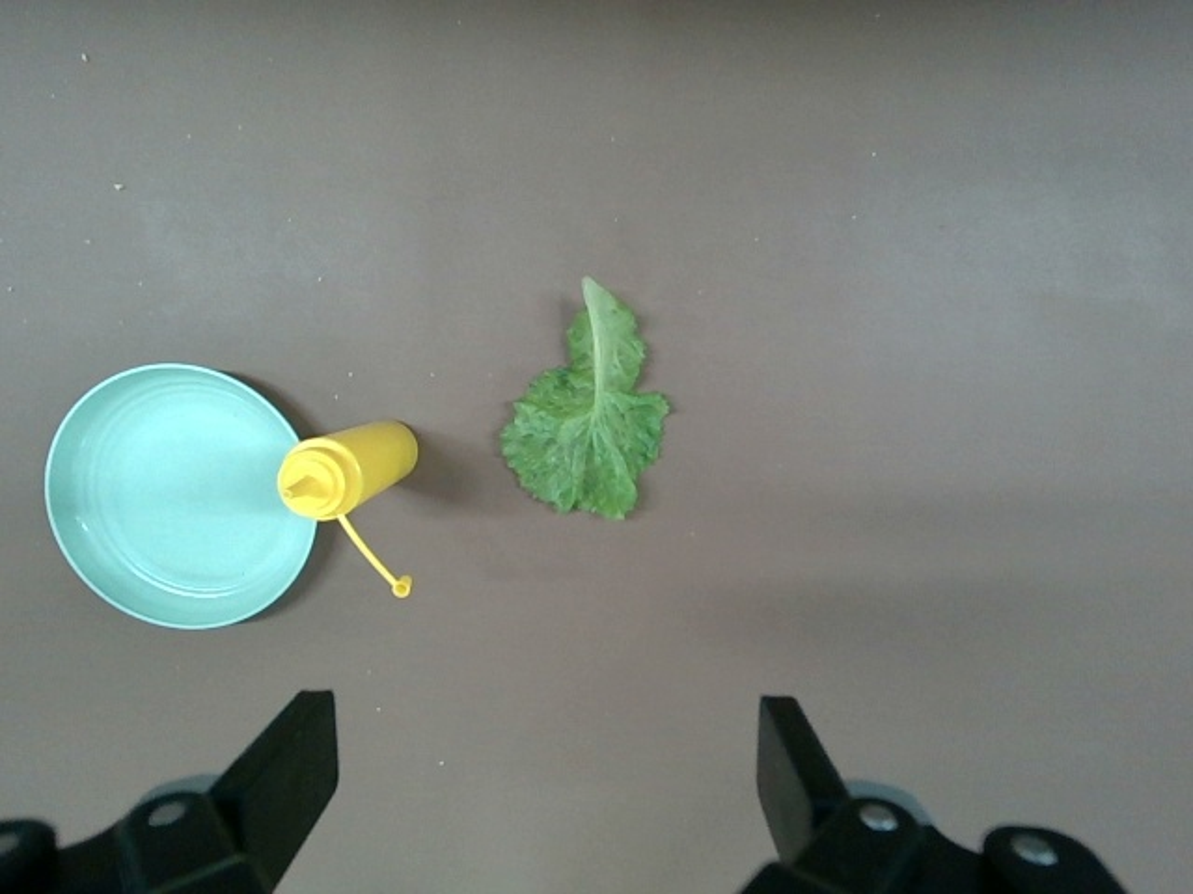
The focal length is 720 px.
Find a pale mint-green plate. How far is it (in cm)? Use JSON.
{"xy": [172, 520], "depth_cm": 54.5}
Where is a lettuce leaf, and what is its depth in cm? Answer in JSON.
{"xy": [582, 436], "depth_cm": 52.7}
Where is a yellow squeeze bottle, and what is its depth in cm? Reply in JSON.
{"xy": [329, 474], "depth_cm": 39.1}
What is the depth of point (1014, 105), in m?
0.51
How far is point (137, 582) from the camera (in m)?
0.55
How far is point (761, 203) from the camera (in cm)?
51.9
